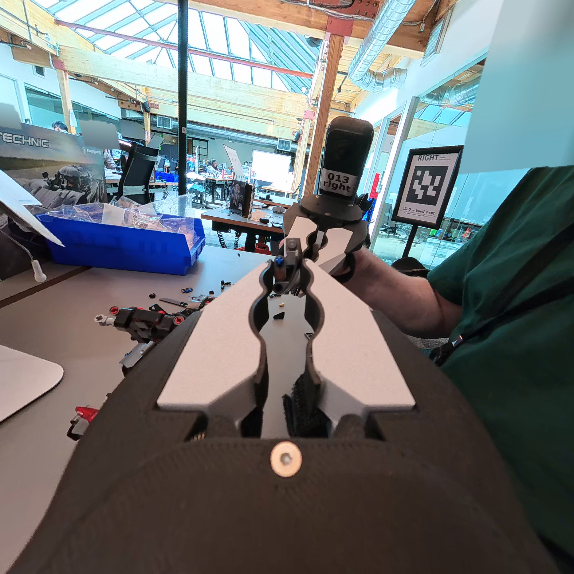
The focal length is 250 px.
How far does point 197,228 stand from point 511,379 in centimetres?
73.0

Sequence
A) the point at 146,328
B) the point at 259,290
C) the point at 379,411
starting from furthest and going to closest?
the point at 146,328, the point at 259,290, the point at 379,411

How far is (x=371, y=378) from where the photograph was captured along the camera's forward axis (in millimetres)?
69

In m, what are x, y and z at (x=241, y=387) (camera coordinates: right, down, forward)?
(-0.013, 0.027, 0.067)

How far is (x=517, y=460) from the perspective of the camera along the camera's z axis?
0.723ft

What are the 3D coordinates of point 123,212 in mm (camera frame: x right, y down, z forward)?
(-350, -158, 529)

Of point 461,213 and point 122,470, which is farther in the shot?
point 461,213

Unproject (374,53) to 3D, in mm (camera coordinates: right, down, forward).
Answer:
(1078, -2907, 3087)

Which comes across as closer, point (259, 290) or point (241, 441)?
point (241, 441)

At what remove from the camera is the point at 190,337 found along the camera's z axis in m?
0.082

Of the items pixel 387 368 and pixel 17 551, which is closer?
pixel 387 368

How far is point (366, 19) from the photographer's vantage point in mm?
3170

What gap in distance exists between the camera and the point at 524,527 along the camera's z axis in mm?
44

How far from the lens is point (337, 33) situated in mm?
3297

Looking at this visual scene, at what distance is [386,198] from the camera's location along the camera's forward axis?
4.157 metres

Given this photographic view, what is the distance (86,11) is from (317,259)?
7476 mm

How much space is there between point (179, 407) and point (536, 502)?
31.6 centimetres

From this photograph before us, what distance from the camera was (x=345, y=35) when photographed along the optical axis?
3.291m

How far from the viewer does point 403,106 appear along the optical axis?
12.736 feet

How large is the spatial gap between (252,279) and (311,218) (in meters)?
0.177

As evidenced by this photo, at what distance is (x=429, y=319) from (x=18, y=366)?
557 millimetres

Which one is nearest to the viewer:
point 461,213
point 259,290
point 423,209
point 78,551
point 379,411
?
point 78,551

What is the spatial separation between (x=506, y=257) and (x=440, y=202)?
33.54 inches
